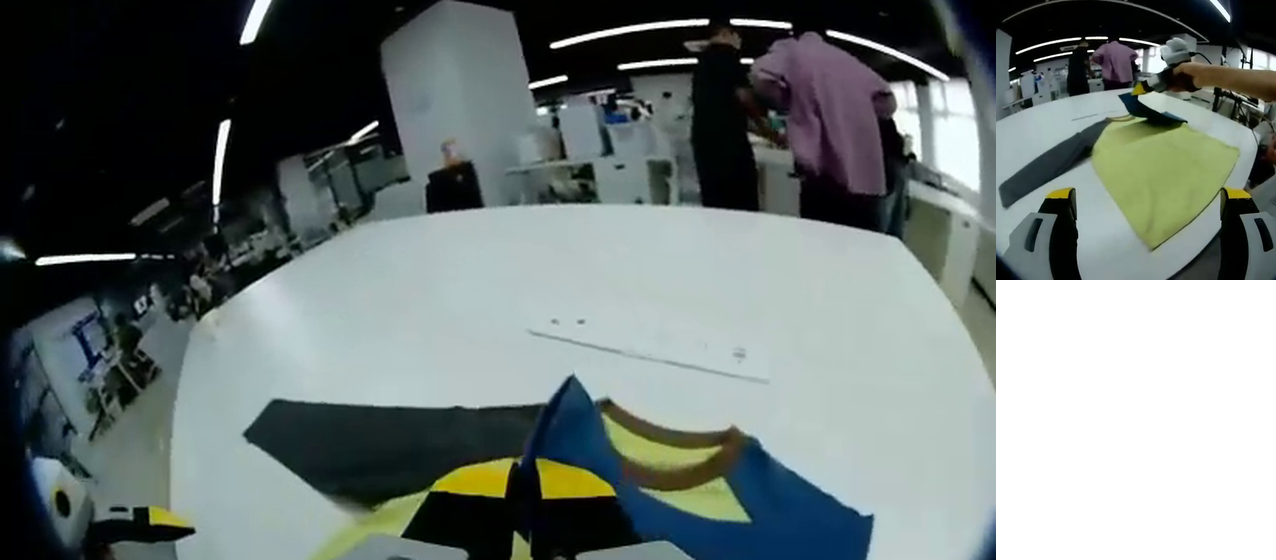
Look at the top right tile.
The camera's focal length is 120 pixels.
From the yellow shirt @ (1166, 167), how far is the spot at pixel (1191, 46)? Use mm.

That's roughly 5124 mm.

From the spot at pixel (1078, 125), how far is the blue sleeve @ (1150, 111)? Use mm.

That's roughly 272 mm.

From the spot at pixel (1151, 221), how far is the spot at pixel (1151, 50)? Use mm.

That's roughly 6454 mm.

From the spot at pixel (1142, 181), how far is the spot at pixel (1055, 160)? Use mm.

That's roughly 219 mm.

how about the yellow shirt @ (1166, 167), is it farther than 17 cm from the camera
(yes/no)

yes

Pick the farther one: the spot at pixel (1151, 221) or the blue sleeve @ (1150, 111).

The blue sleeve @ (1150, 111).

